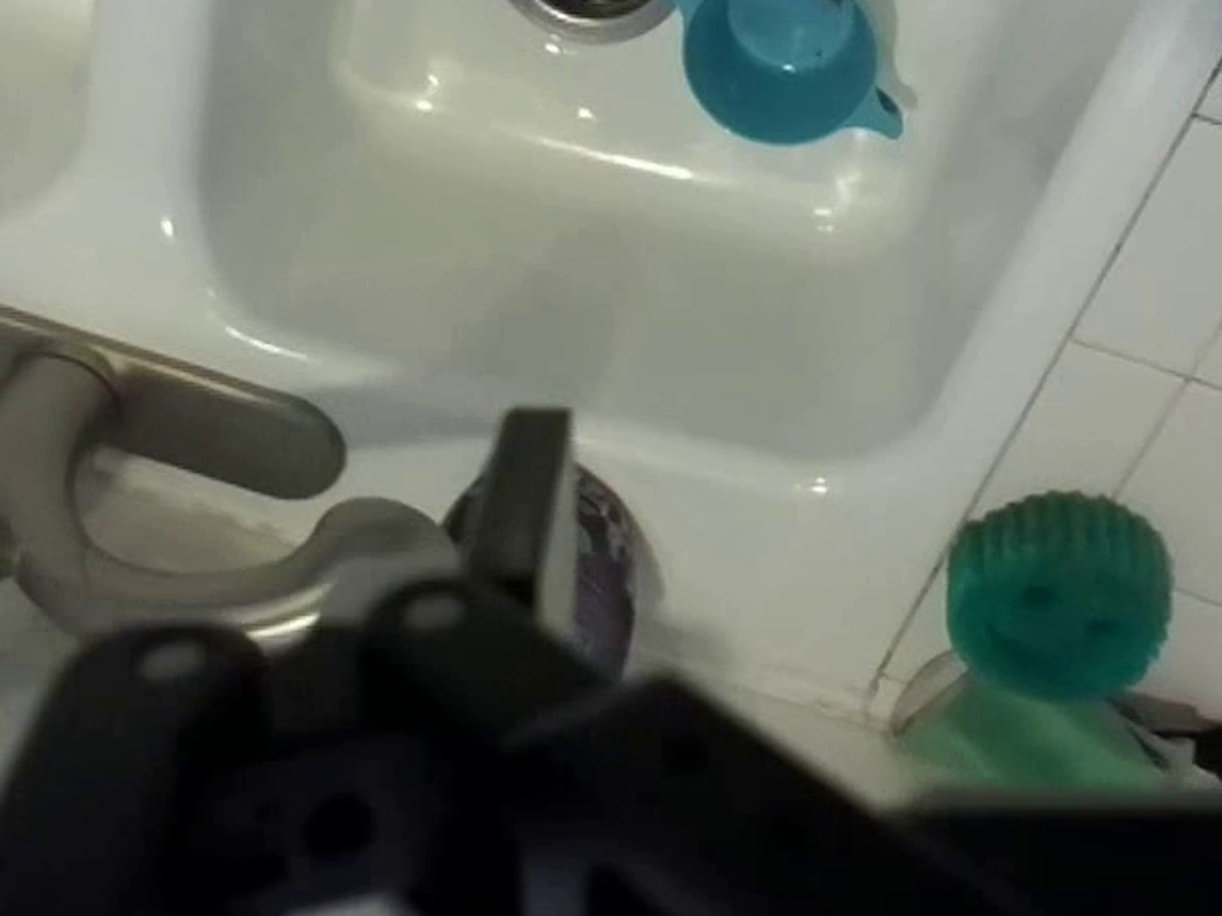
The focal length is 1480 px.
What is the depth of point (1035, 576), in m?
0.640
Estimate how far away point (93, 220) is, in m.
0.691
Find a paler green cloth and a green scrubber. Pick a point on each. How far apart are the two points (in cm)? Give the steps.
Paler green cloth: pixel (1033, 741), depth ≈ 71.2 cm
Green scrubber: pixel (1057, 598), depth ≈ 64.3 cm
Gap across the image ≈ 8.3 cm
Depth gap = 71.2 − 64.3 = 6.9 cm
Total distance = √(gap across the image² + depth gap²) = √(8.3² + 6.9²) = 10.8 cm
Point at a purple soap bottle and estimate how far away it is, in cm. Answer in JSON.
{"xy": [606, 564], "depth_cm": 67.7}
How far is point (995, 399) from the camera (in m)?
0.642
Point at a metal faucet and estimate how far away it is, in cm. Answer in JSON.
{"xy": [29, 458], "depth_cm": 64.3}
